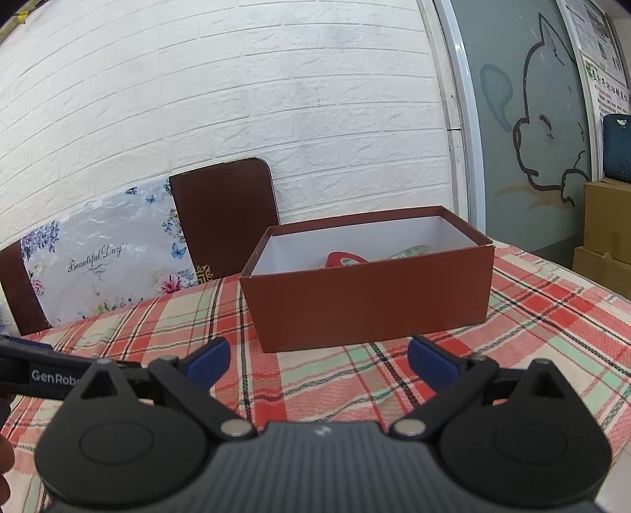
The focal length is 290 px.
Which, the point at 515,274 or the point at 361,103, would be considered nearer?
the point at 515,274

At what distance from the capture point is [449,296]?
30.1cm

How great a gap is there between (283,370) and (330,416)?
9.1cm

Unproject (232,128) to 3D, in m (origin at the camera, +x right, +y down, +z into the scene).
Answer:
(-0.188, -0.300, 0.539)

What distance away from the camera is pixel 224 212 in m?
0.569

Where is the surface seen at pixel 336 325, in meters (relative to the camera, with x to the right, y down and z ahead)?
(0.015, 0.058, 0.318)

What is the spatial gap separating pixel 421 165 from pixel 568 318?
52.8 cm

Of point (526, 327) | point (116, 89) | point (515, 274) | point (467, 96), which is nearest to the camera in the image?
point (526, 327)

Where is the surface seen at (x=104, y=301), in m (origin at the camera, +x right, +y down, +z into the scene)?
(-0.506, 0.068, 0.543)

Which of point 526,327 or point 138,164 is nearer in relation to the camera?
point 526,327

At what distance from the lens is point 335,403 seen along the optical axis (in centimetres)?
24.7

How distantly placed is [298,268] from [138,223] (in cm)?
36.4

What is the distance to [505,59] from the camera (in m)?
0.604

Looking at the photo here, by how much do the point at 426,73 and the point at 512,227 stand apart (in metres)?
0.537

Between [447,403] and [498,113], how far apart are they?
0.913 meters

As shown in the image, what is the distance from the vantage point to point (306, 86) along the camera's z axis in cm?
54.8

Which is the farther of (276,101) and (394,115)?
(394,115)

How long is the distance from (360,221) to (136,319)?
0.441 metres

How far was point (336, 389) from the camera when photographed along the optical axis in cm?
26.3

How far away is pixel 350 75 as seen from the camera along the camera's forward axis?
0.561 meters

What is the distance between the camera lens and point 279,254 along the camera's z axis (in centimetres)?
45.9

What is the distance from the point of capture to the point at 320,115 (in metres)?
0.577

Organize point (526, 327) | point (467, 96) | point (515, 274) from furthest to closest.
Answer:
point (467, 96) → point (515, 274) → point (526, 327)
